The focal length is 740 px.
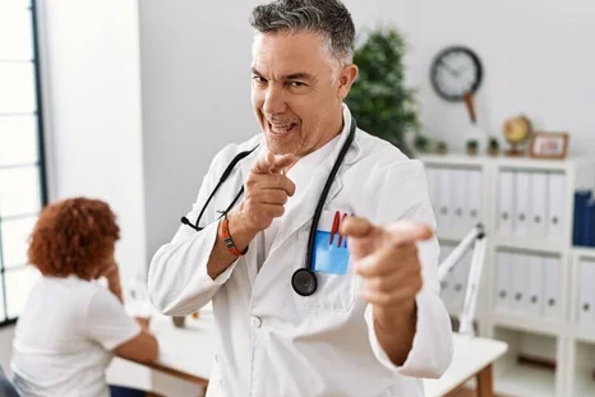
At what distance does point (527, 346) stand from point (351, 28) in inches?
143

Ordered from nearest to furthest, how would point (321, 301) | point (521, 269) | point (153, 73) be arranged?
point (321, 301)
point (153, 73)
point (521, 269)

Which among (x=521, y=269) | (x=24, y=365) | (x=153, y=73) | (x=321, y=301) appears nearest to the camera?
(x=321, y=301)

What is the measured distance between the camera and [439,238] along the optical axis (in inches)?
173

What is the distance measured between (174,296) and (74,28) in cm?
258

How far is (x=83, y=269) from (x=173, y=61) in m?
1.45

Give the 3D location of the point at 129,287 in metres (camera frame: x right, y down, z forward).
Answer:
(-0.74, 0.40, 3.25)

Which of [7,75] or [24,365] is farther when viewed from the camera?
[7,75]

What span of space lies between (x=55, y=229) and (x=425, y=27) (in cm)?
318

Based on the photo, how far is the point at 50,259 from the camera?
2309 millimetres

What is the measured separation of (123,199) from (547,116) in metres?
2.49

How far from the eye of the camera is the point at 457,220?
168 inches

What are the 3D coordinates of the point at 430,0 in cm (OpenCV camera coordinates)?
(86, -127, 478)

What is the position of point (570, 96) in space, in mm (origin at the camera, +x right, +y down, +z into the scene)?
(1558, -583, 4261)

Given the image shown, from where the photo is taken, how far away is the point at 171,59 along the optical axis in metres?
3.49

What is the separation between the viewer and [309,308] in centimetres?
127

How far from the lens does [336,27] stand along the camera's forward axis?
1.29m

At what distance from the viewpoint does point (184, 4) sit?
3.52 m

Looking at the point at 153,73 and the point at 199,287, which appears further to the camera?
the point at 153,73

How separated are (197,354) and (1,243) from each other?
1.57 meters

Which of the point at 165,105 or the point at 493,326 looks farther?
the point at 493,326

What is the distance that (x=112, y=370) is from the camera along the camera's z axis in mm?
3625

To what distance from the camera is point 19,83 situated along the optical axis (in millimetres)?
3644
